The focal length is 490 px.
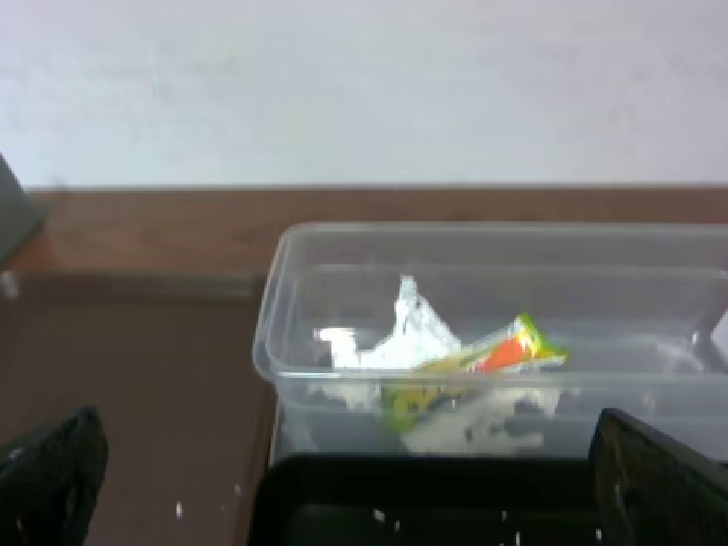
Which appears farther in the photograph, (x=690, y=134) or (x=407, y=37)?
(x=690, y=134)

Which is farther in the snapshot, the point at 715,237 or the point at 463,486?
the point at 715,237

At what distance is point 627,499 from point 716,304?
1.115ft

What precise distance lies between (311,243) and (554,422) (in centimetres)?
18.1

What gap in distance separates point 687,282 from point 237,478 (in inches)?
13.07

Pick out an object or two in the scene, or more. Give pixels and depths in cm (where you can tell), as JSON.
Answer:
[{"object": "black tray", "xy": [361, 486], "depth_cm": 27.4}, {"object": "clear tub", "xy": [314, 304]}, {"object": "tissue", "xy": [410, 322], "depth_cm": 36.0}]

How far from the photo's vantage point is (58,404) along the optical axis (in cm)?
33.4

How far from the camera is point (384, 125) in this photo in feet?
1.819

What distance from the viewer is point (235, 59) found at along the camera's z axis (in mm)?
507

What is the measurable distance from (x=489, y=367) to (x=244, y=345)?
0.184 meters

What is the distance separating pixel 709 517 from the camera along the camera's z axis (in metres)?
0.067

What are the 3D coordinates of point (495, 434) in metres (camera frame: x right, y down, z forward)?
(0.071, 0.087, 0.269)

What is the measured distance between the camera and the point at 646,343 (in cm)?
38.5

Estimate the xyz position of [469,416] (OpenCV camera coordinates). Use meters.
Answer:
(0.055, 0.075, 0.259)

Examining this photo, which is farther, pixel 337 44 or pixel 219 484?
pixel 337 44

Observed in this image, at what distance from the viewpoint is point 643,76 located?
525mm

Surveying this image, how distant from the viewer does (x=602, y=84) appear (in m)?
0.529

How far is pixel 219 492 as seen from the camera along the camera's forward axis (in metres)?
0.288
